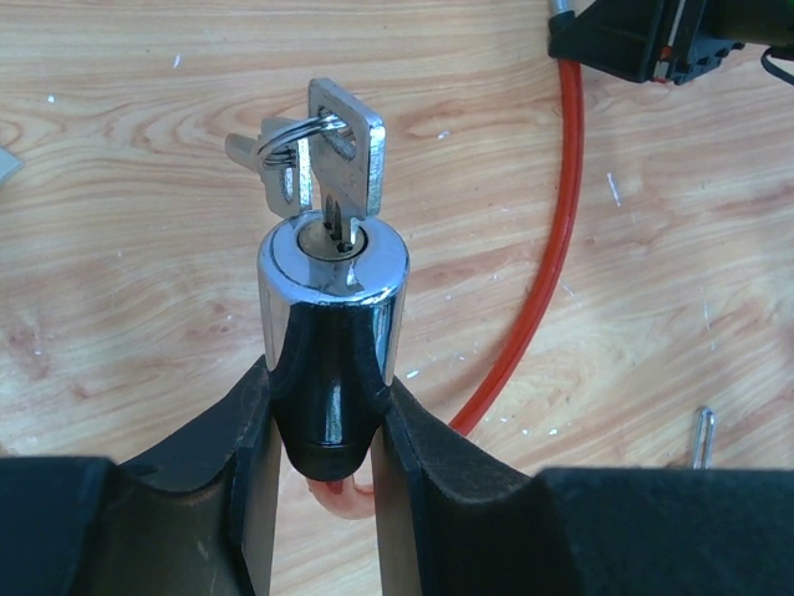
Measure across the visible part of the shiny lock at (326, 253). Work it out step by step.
Actual size ≈ 6.9 cm
Edges: (303, 121), (362, 459)
Size in pixels = √((362 − 303)² + (459 − 121)²) = 343 px
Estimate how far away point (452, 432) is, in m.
0.093
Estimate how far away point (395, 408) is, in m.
0.105
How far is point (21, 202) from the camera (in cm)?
24.8
